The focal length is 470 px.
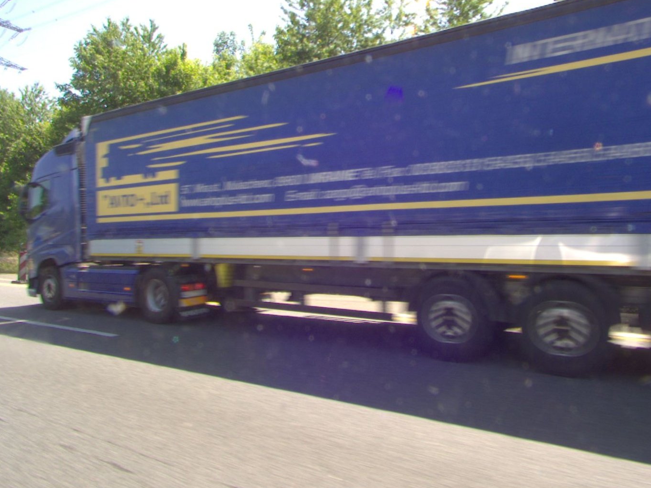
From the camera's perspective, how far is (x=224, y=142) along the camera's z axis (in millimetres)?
7874

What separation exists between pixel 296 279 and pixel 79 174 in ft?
19.7

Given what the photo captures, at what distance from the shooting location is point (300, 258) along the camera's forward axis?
6.96 m

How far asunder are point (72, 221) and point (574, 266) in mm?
9962

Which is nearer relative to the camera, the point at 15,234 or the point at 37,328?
the point at 37,328

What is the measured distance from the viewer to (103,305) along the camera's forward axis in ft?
38.4

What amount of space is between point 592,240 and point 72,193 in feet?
33.6

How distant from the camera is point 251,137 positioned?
7532 millimetres

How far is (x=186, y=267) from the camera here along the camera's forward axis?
9.39 meters

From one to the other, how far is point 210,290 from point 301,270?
200cm

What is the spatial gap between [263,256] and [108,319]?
413 cm

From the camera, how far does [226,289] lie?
902cm

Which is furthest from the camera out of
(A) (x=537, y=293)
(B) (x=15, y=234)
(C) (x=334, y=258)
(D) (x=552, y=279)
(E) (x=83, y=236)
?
(B) (x=15, y=234)

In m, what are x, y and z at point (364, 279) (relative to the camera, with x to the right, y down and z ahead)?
(0.59, 0.51, 6.96)

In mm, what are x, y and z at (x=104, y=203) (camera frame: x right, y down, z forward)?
(-4470, -795, 9846)

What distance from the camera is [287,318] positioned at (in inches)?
367

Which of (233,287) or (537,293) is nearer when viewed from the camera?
(537,293)

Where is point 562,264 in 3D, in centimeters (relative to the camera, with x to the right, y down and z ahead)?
(256, 22, 494)

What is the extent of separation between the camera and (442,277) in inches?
246

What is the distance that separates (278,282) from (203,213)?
68.6 inches

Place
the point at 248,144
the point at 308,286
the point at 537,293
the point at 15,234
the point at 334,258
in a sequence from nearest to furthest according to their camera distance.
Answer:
the point at 537,293
the point at 334,258
the point at 248,144
the point at 308,286
the point at 15,234

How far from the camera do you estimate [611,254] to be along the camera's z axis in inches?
193
